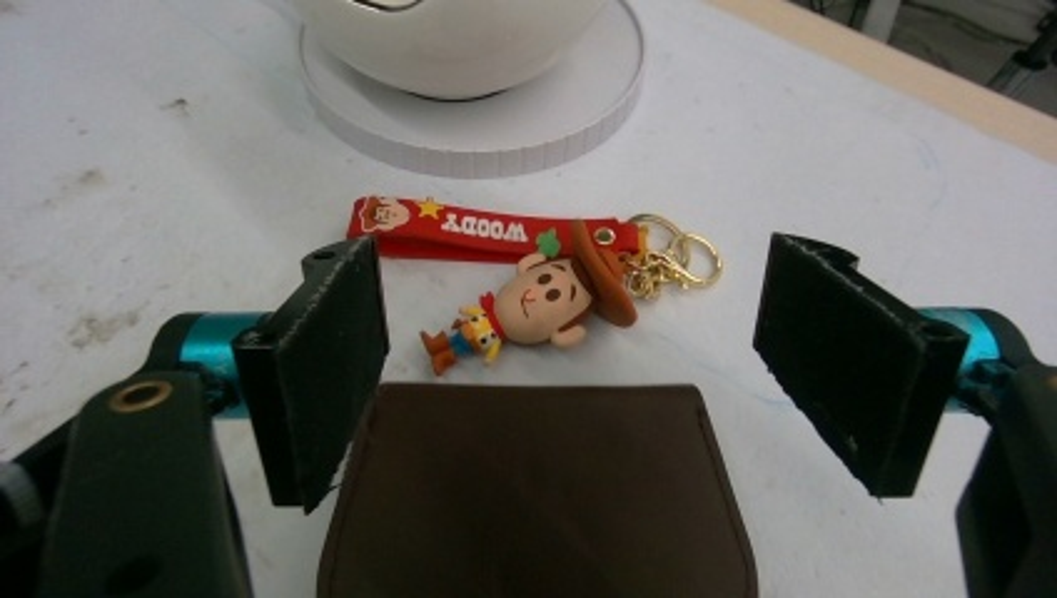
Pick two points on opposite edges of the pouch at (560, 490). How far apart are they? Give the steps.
Real size ~ 9.9 cm
Opposite edges: (342, 490), (731, 490)
Size in the image = 731 - 342 = 389 px
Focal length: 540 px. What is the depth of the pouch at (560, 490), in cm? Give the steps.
Distance = focal length * real size / size in the image = 540 * 9.9 / 389 = 13.7 cm
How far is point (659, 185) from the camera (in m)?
0.234
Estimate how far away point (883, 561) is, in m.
0.160
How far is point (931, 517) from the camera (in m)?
0.168
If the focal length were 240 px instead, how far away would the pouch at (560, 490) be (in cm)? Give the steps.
Distance = focal length * real size / size in the image = 240 * 9.9 / 389 = 6.1 cm
